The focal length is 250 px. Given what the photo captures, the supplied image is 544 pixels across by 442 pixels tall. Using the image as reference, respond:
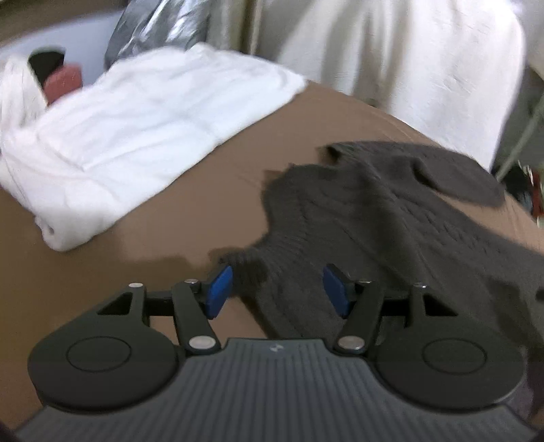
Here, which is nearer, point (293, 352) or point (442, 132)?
point (293, 352)

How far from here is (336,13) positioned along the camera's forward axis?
624 mm

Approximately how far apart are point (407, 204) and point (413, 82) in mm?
549

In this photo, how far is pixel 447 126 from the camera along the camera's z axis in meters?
0.608

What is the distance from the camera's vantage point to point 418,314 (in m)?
0.074

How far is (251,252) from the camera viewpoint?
23.4cm

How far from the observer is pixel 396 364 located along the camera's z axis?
0.052m

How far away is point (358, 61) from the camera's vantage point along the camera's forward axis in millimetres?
678

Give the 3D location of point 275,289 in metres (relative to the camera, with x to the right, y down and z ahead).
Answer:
(0.000, 0.055, 0.212)

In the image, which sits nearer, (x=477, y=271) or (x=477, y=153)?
(x=477, y=271)

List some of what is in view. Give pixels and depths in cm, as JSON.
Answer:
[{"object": "dark grey knitted sweater", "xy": [374, 218], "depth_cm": 26.3}]

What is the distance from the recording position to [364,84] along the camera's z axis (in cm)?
71.0

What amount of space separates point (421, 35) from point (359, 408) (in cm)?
85.2

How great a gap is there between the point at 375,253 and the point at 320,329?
0.327 ft

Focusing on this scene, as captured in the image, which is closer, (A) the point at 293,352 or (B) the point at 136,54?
(A) the point at 293,352

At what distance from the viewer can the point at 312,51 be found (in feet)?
2.446

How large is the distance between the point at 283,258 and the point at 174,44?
3.184 ft

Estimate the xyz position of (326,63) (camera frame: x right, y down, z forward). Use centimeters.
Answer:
(18.0, -56.4, 74.2)
